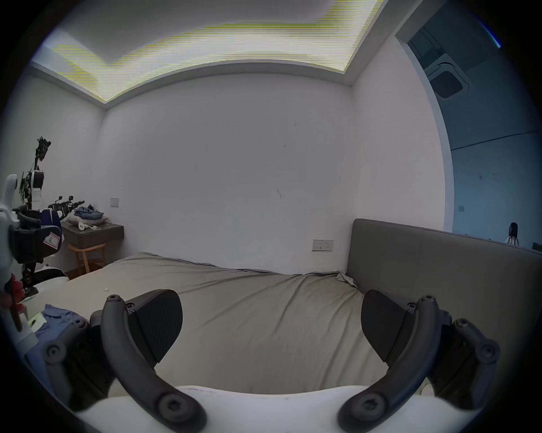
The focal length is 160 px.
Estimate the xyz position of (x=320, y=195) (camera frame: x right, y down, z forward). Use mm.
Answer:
(405, -174, 1256)

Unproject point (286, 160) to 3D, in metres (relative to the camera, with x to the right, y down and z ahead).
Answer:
(0.129, -0.451, 1.237)

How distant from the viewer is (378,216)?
3.196 ft

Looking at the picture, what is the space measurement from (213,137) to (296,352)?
5.044 feet

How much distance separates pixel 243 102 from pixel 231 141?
403 millimetres

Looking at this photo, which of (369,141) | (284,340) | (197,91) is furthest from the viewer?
(197,91)

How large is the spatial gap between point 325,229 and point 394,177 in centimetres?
67.7

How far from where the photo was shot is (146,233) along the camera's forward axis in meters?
1.275

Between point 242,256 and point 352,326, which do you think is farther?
point 242,256

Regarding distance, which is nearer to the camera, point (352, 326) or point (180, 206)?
point (352, 326)

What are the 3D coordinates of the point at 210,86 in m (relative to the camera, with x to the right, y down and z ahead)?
(-0.596, -1.295, 1.173)

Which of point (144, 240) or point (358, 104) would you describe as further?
point (144, 240)

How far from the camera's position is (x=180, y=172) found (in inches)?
48.81

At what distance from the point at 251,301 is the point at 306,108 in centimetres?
156.0

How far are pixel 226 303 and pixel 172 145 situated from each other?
1.394 meters

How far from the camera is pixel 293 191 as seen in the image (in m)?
1.254

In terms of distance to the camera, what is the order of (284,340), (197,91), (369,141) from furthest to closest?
(197,91) → (369,141) → (284,340)

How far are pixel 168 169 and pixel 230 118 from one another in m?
0.724

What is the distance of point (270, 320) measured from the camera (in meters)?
0.673

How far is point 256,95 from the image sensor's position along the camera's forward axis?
1.188 meters

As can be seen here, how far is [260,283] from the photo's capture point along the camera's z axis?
106.7 centimetres

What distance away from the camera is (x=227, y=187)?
125.1cm

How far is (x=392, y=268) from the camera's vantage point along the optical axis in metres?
0.690
